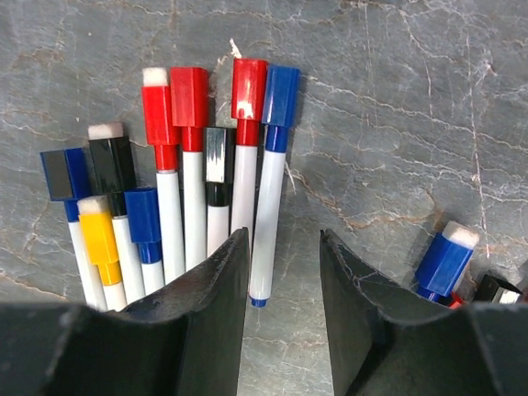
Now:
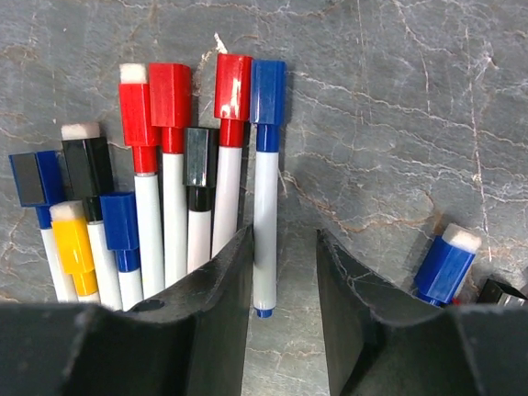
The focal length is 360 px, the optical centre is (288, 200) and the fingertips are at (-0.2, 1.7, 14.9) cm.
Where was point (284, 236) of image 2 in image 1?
[292, 231]
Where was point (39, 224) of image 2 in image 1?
[67, 217]
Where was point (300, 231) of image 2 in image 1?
[308, 227]
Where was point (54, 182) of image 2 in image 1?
[81, 178]
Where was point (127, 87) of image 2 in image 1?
[149, 90]
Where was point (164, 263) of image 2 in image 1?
[185, 255]
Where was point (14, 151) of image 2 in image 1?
[40, 147]
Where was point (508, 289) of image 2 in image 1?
[504, 284]
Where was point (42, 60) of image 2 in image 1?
[68, 62]
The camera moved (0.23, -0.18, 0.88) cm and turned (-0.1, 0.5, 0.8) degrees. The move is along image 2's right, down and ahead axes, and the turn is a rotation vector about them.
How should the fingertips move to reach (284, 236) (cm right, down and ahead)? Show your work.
Match in image 1: (292, 231)
Lens distortion: small
Without the rotation = (292, 231) rotated by (0.1, -0.5, -0.8) degrees = (289, 230)
Parallax in y = 230 − 236 = -6 px, too small to triangulate
Depth ≈ 15.4 cm
Right of the camera = (x − centre x) × depth / focal length = (284 − 288) × 15.4 / 360 = -0.2 cm
Down from the camera = (y − centre y) × depth / focal length = (236 − 200) × 15.4 / 360 = 1.5 cm
Offset = (right, down, depth) − fingertips = (-0.2, 1.5, 15.4) − (-0.2, 1.7, 14.9) = (0.0, -0.2, 0.5) cm
Between the fingers? yes
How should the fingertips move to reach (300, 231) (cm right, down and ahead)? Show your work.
Match in image 1: (308, 227)
Lens distortion: small
Without the rotation = (308, 227) rotated by (0.1, -0.5, -0.8) degrees = (305, 226)
Parallax in x = 305 − 300 = 5 px, too small to triangulate
Depth ≈ 15.3 cm
Right of the camera = (x − centre x) × depth / focal length = (300 − 288) × 15.3 / 360 = 0.5 cm
Down from the camera = (y − centre y) × depth / focal length = (231 − 200) × 15.3 / 360 = 1.3 cm
Offset = (right, down, depth) − fingertips = (0.5, 1.3, 15.3) − (-0.2, 1.7, 14.9) = (0.7, -0.4, 0.4) cm
Between the fingers? yes
